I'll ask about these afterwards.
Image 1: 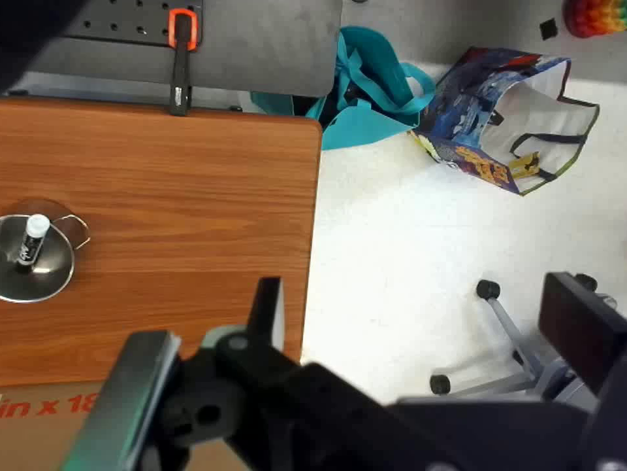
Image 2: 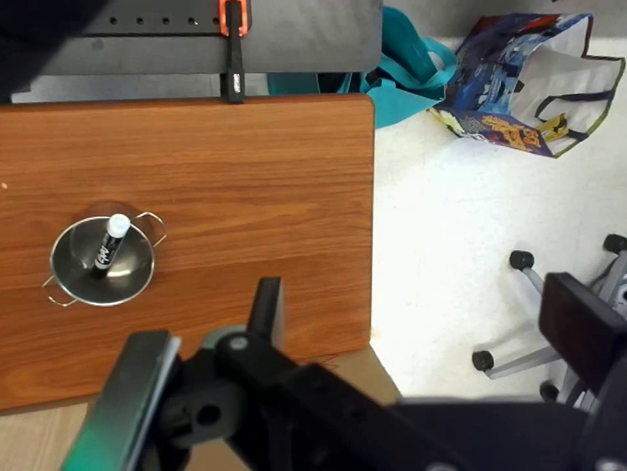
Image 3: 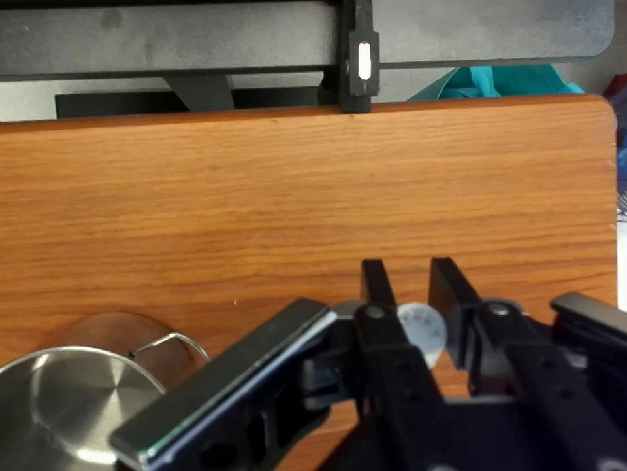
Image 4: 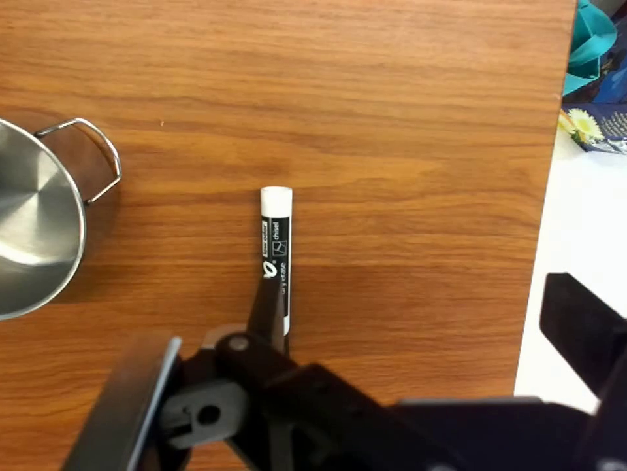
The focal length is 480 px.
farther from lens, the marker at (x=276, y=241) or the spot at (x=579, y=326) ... The marker at (x=276, y=241).
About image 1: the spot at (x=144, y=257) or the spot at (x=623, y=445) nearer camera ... The spot at (x=623, y=445).
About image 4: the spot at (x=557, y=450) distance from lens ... 7.9 centimeters.
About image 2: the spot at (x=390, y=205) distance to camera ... 137.7 centimeters.
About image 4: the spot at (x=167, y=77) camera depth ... 25.9 centimeters.
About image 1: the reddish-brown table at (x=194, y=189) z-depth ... 55.6 centimeters.
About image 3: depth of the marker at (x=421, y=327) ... 14.9 centimeters.
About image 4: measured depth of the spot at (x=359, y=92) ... 27.0 centimeters.
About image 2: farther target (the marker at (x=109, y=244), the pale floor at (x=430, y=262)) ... The pale floor.
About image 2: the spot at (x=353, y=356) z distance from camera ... 65.1 centimeters.
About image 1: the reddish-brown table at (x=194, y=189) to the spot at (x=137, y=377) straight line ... 47.6 centimeters.
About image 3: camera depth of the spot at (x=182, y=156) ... 25.4 centimeters.
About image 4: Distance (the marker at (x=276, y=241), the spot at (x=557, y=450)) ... 21.4 centimeters.
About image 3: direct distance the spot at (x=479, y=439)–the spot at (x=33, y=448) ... 26.1 centimeters.
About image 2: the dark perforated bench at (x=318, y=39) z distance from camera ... 54.0 centimeters.
